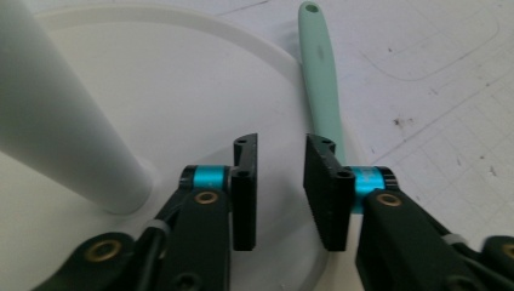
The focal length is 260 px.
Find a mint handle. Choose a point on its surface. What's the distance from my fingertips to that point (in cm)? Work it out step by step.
Where the fingertips would meet: at (279, 162), depth ≈ 11.4 cm
Mint handle: at (321, 78), depth ≈ 12.9 cm
Forward = object depth − fingertip depth = 12.9 − 11.4 = 1.5 cm
Right of the fingertips ≈ 2.2 cm
Down from the fingertips ≈ -4.0 cm
Distance = √(forward² + right² + down²) = √(1.5² + 2.2² + (-4.0)²) = 4.8 cm
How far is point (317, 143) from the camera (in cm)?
9.0
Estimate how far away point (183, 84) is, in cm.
12.6
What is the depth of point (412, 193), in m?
0.133
